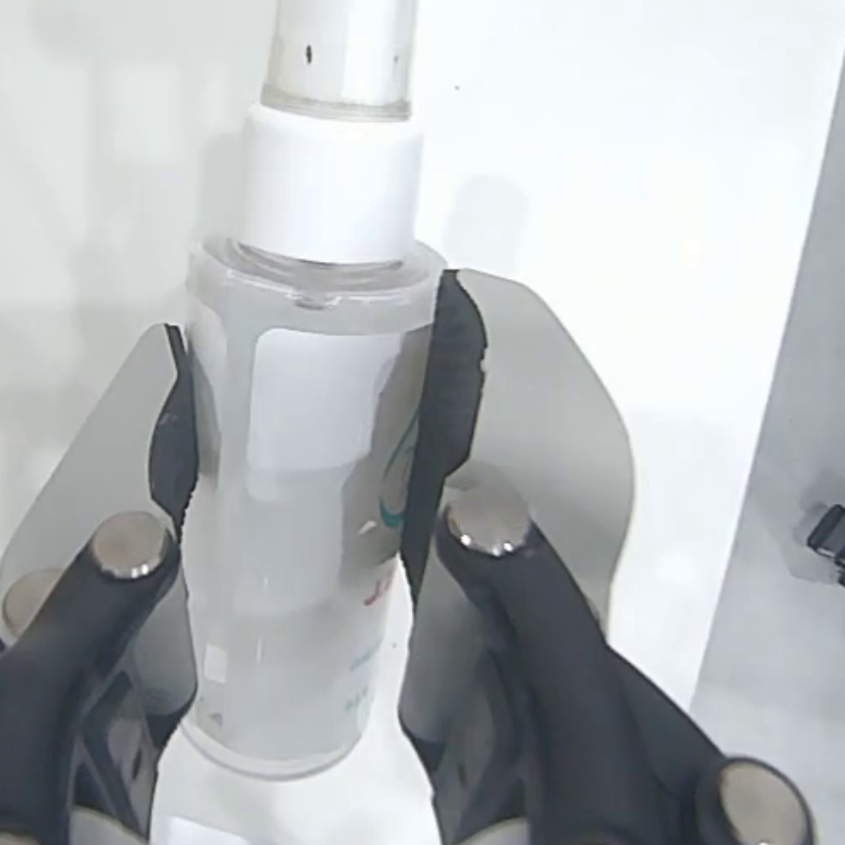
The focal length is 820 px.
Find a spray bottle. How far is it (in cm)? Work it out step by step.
Location: (316, 292)
Edge pixels: (192, 311), (426, 346)
Size in the image = sqrt((426 - 192)^2 + (346 - 311)^2) = 237 px
Actual size: about 3.2 cm
Depth = focal length * actual size / size in the image = 820 * 3.2 / 237 = 11.1 cm
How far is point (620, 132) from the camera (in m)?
0.21
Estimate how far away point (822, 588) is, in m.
0.78
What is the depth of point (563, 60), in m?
0.21
